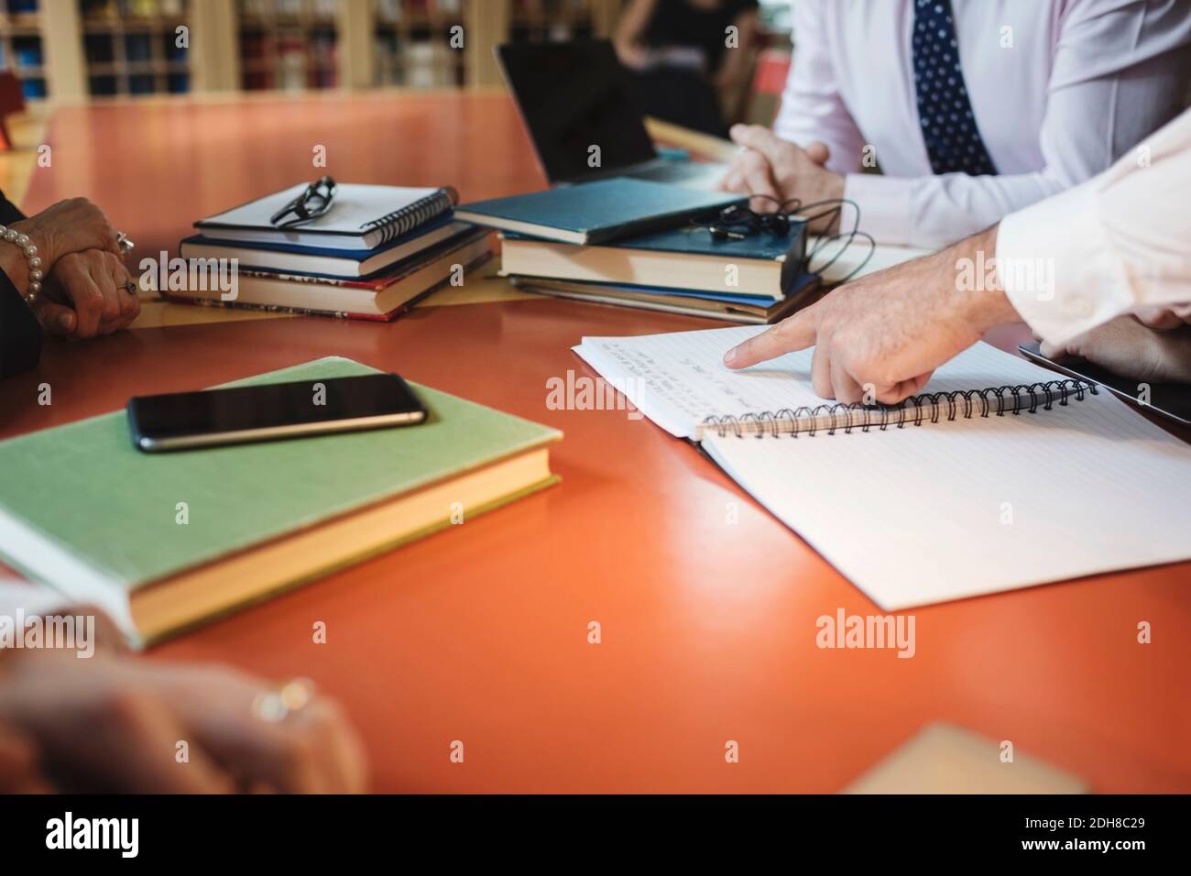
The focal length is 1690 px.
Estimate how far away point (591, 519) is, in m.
0.865
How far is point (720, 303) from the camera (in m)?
1.149
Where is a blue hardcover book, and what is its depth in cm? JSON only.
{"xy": [671, 260], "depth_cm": 114.9}
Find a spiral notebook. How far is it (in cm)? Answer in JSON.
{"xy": [340, 221], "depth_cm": 113.2}
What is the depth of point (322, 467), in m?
0.821
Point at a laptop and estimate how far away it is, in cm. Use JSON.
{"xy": [590, 115], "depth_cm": 160.4}
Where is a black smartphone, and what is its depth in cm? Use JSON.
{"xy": [270, 412], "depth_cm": 86.0}
